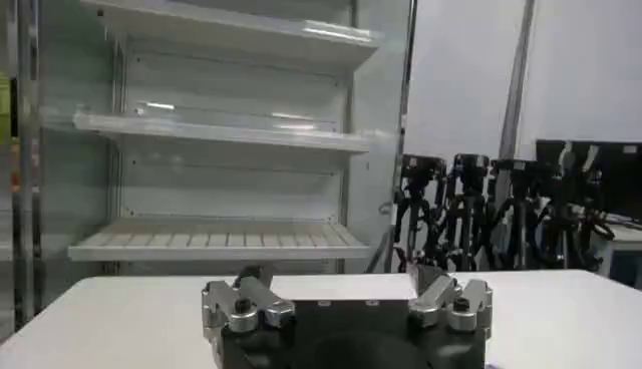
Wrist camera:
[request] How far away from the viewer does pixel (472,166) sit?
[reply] 4.5 feet
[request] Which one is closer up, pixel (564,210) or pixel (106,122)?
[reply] pixel (106,122)
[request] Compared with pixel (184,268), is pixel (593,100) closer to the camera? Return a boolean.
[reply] false
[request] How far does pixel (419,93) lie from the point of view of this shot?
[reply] 5.8 feet
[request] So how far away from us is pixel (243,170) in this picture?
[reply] 4.5 feet
